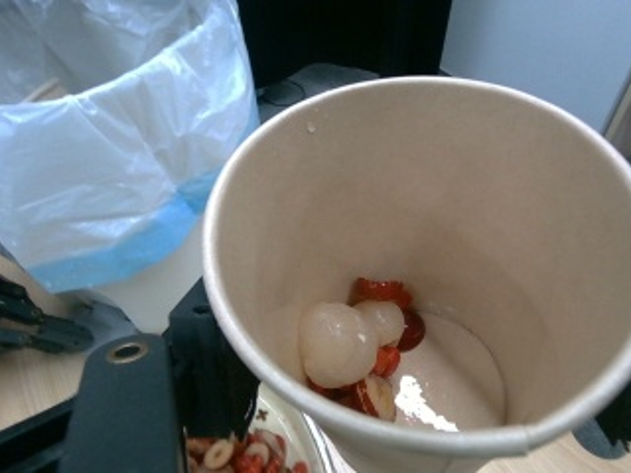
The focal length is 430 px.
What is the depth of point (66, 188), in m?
0.238
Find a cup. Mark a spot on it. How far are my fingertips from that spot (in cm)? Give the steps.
Where the fingertips would meet: pixel (403, 261), depth ≈ 11.2 cm
Cup: pixel (430, 182), depth ≈ 12.3 cm
Forward = object depth - fingertip depth = 12.3 - 11.2 = 1.1 cm
Right of the fingertips ≈ 0.9 cm
Down from the fingertips ≈ -2.2 cm
Total distance = √(forward² + right² + down²) = √(1.1² + 0.9² + (-2.2)²) = 2.6 cm
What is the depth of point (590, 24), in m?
1.277
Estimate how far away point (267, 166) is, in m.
0.089
